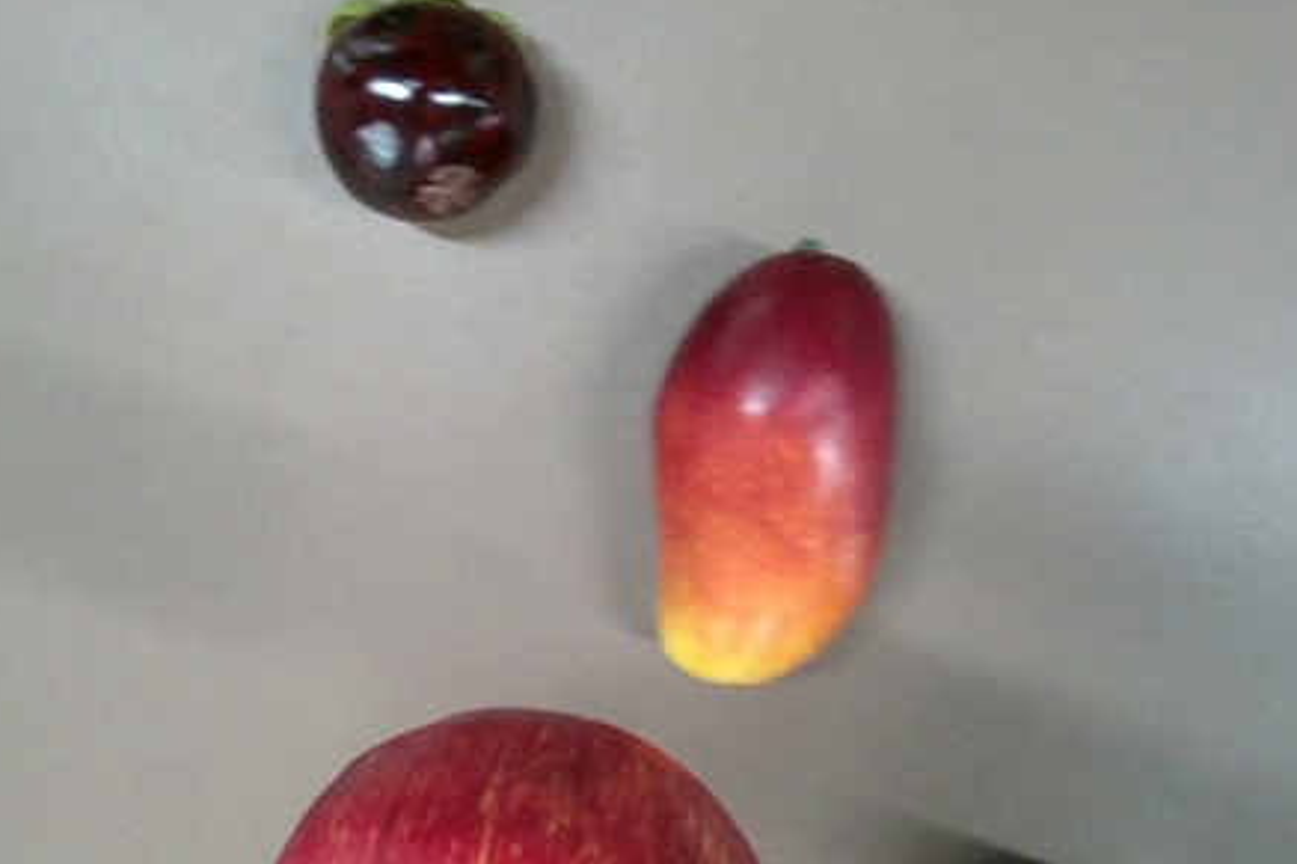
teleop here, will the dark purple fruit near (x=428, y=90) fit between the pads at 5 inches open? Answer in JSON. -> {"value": true}
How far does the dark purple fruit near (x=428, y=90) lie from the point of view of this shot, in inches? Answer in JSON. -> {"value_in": 12}
